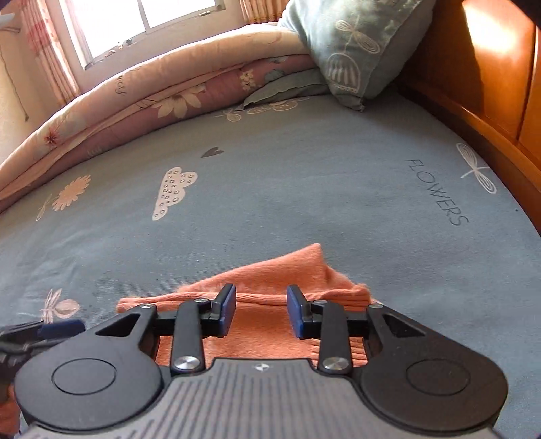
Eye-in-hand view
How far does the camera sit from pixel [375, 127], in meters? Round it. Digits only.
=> 0.40
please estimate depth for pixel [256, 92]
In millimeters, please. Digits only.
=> 588
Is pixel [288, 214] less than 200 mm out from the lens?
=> No
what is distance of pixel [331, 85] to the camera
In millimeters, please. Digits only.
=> 472
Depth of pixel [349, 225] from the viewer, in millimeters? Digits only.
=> 267
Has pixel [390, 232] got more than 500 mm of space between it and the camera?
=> No
